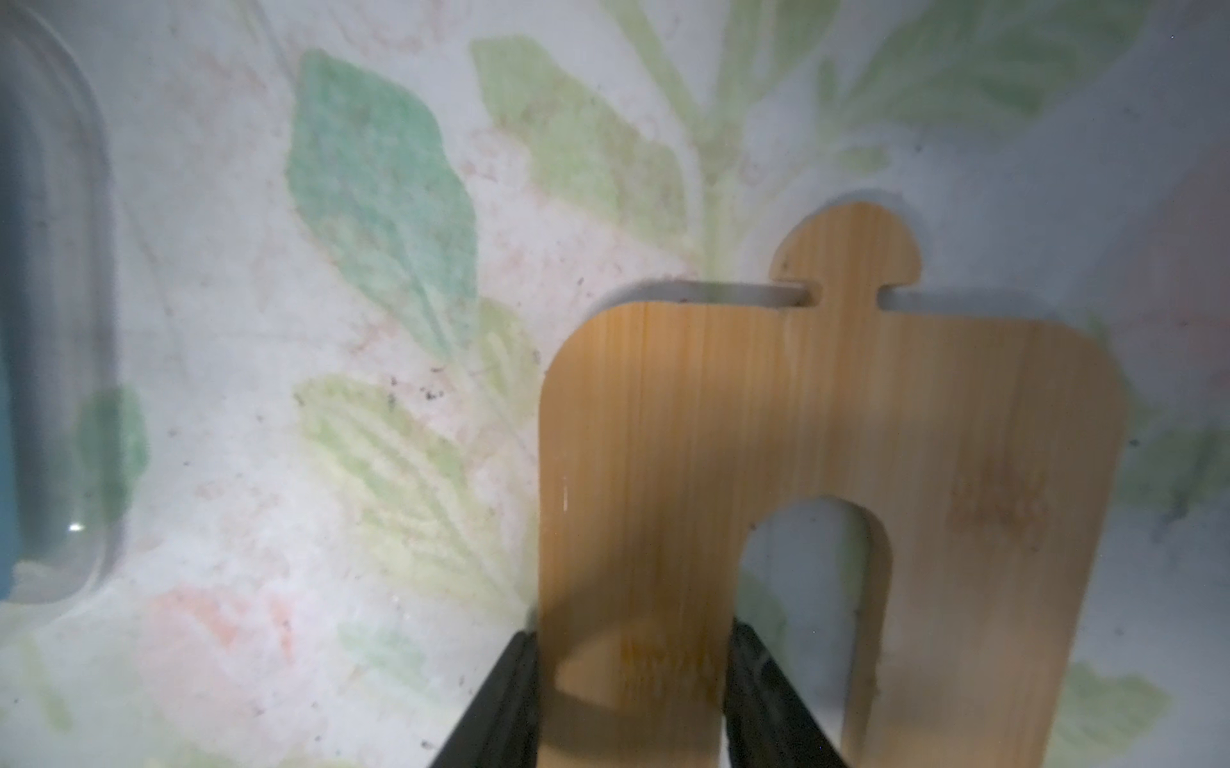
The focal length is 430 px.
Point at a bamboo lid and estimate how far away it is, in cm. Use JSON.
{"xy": [833, 399], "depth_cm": 8.0}
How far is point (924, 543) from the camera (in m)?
0.085
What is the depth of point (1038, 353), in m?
0.079
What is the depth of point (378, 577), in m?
0.094
